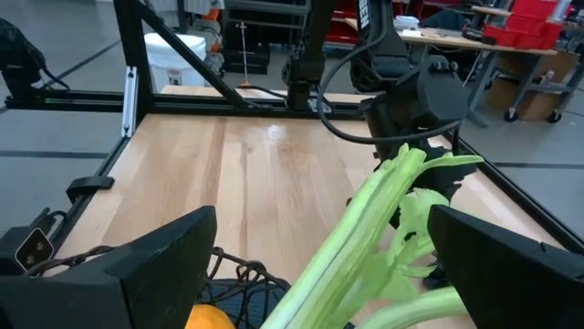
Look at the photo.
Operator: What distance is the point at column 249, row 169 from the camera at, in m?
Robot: roughly 0.532 metres
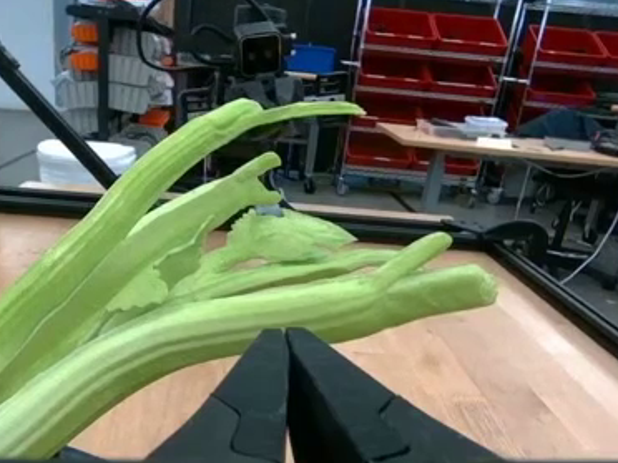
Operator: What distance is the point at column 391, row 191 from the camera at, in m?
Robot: roughly 4.463 metres
